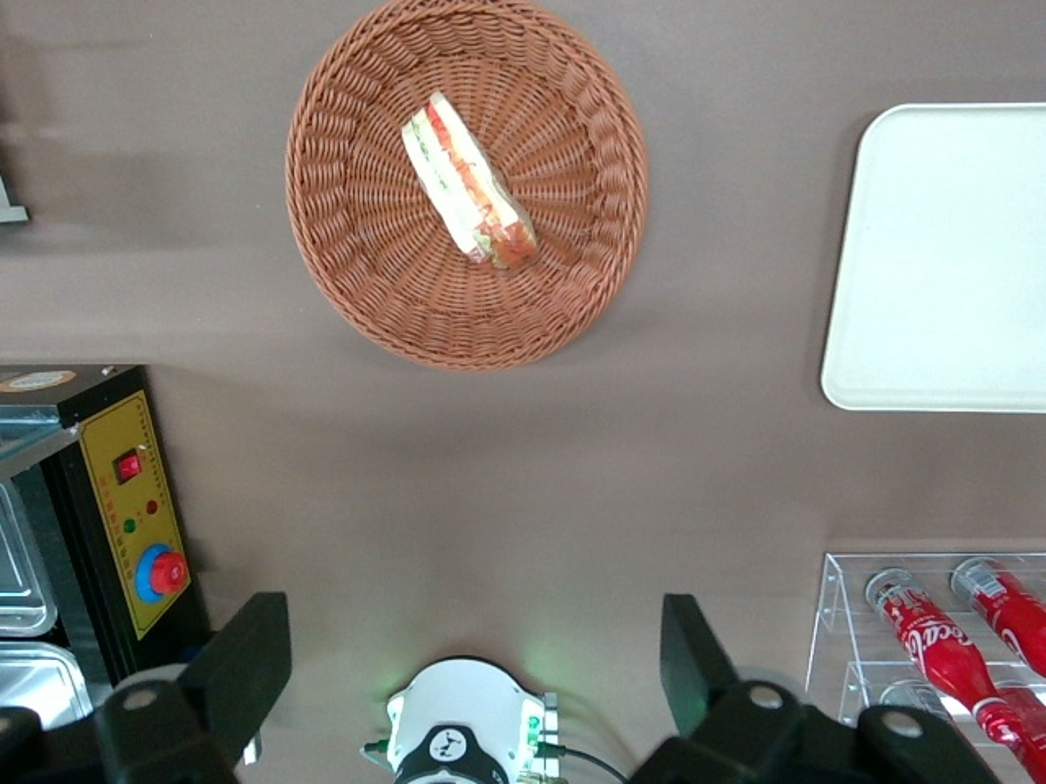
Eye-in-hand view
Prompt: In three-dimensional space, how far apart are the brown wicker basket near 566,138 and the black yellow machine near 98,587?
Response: Approximately 0.568 m.

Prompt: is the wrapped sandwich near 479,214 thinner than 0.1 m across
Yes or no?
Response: Yes.

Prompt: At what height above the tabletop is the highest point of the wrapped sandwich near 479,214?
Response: Approximately 0.124 m.

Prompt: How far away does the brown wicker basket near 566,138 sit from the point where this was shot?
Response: Approximately 0.528 m.

